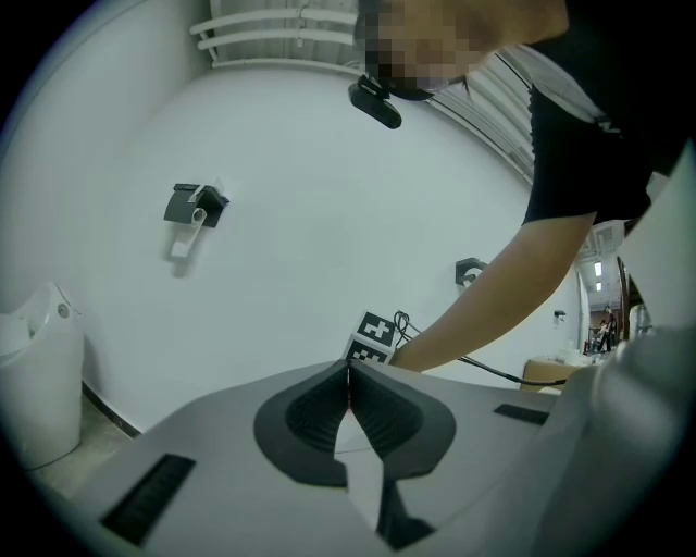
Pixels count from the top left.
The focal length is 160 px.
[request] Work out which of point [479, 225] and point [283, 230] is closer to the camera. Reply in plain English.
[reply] Between point [479, 225] and point [283, 230], the one closer to the camera is point [283, 230].
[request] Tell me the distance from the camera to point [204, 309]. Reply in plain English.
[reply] By my estimate, point [204, 309] is 0.418 m from the camera.
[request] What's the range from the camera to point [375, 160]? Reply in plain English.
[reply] From where the picture was taken, point [375, 160] is about 0.652 m away.
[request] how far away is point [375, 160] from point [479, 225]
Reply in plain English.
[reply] A string stretched from point [479, 225] to point [375, 160] would measure 0.661 m.
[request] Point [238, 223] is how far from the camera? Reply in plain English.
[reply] The distance from the camera to point [238, 223] is 0.479 m.
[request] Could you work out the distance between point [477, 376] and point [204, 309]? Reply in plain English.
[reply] Point [477, 376] and point [204, 309] sit about 1.145 m from each other.
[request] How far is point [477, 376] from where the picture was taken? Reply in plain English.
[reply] The estimated depth of point [477, 376] from the camera is 0.589 m.
